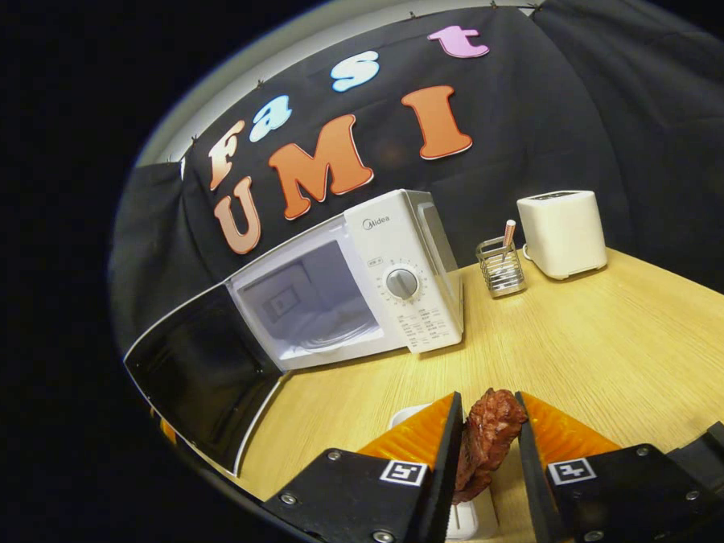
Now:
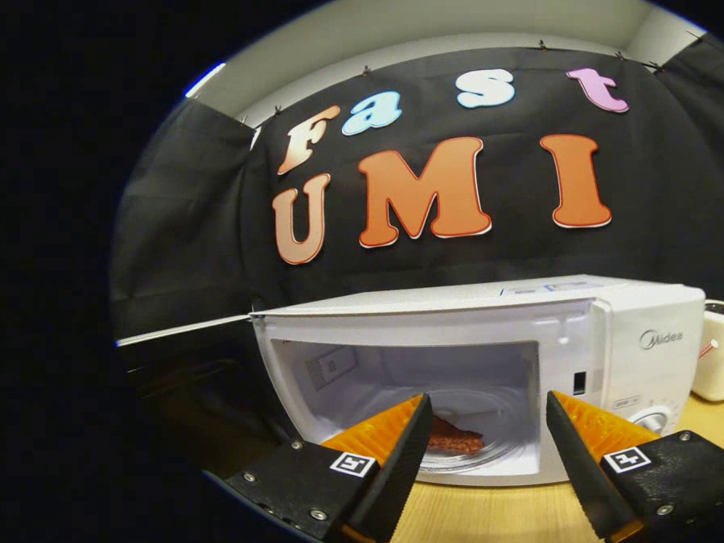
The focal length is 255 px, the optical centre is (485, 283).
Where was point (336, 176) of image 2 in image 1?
[255, 176]
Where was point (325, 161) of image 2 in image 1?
[243, 167]
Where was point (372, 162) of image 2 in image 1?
[278, 157]
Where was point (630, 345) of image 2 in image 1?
[361, 229]
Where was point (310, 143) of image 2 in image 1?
[228, 157]
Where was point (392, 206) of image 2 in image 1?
[300, 183]
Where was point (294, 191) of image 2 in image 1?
[227, 198]
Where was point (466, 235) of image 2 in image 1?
[358, 186]
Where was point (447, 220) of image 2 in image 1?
[341, 181]
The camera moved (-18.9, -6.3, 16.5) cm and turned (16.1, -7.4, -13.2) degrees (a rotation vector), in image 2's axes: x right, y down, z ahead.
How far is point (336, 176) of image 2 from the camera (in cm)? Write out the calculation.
Same point in image 1: (255, 176)
Lens distortion: too large to triangulate
Estimated depth ≈ 60.0 cm
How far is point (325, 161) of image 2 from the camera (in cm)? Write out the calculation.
Same point in image 1: (243, 167)
Lens distortion: too large to triangulate
Estimated depth ≈ 60.1 cm
